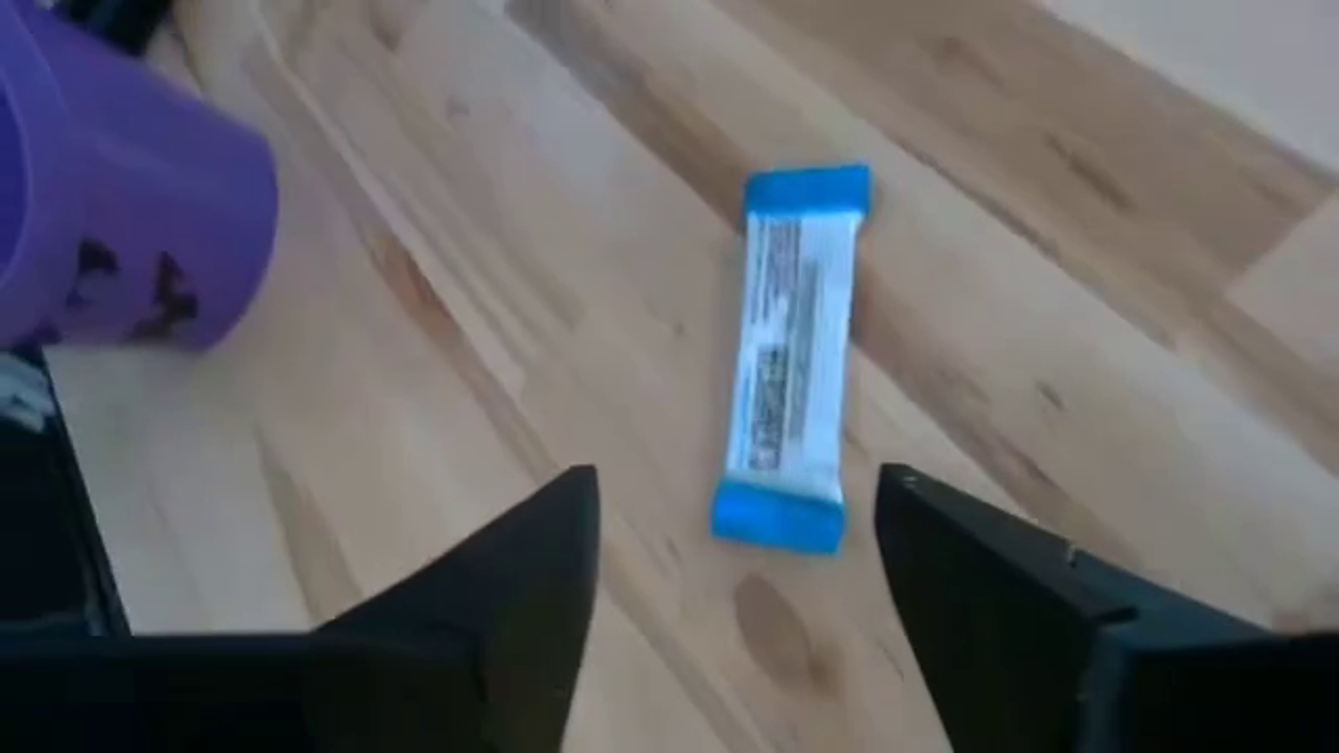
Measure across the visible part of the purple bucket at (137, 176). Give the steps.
Real size ≈ 10.6 cm
Edge pixels: (139, 63), (139, 339)
Apparent size = 339 − 63 = 276 px
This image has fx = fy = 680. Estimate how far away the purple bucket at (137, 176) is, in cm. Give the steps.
Distance from the camera = focal length × real size ÷ apparent size = 680 × 10.6 ÷ 276 = 26.1 cm
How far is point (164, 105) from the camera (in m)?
0.26
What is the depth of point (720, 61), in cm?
19.9
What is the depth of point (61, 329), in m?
0.24
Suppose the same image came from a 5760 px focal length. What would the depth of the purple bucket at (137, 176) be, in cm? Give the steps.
Distance from the camera = focal length × real size ÷ apparent size = 5760 × 10.6 ÷ 276 = 221.2 cm
